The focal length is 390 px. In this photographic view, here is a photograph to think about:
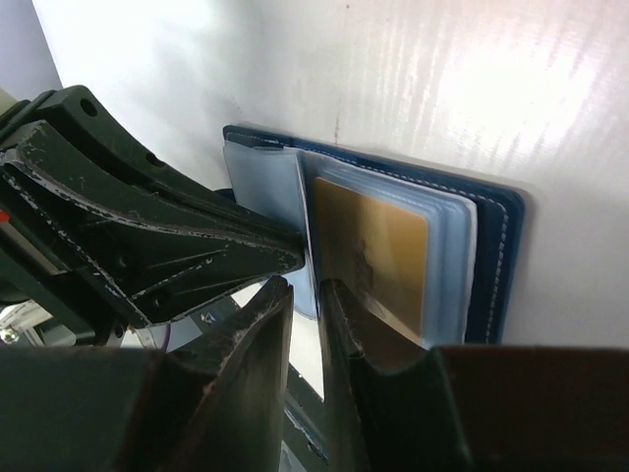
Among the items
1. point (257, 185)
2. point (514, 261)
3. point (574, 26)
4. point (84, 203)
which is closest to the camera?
point (574, 26)

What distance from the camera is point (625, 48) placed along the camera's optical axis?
7.5cm

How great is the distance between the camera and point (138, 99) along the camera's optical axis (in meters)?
0.28

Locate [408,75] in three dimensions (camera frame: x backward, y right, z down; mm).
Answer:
(-113, 29, -48)

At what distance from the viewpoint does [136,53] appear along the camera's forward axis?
0.25 meters

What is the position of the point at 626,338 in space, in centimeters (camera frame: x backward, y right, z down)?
(-9.8, 8.1, 2.6)

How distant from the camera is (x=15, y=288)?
0.14 metres

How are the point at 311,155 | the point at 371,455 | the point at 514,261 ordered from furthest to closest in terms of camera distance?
the point at 311,155 → the point at 514,261 → the point at 371,455

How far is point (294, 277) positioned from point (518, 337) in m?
0.11

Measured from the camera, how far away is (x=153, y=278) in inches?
6.74

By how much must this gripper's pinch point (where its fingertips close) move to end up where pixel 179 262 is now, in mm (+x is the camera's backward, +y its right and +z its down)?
(-20, -56, -8)

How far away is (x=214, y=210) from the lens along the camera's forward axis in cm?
16.9

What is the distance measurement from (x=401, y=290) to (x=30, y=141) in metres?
0.13

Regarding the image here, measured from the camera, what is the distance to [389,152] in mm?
130

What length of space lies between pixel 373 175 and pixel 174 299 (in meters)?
0.11

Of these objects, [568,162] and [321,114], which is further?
[321,114]

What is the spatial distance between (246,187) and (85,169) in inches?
3.11

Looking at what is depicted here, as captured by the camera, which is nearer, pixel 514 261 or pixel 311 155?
pixel 514 261

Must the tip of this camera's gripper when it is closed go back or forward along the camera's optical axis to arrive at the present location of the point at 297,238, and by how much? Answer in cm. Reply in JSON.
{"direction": "forward", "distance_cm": 3.2}

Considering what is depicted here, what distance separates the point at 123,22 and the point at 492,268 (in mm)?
268

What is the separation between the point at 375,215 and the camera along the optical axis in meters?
0.13

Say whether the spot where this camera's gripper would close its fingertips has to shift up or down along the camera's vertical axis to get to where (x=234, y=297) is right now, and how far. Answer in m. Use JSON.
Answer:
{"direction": "down", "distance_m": 0.031}

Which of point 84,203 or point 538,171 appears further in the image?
point 84,203

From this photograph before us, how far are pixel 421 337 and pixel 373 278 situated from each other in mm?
28

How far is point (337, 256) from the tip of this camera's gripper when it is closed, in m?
0.02

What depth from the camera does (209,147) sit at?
0.23m

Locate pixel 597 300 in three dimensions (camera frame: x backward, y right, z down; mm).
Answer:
(-100, 75, 16)
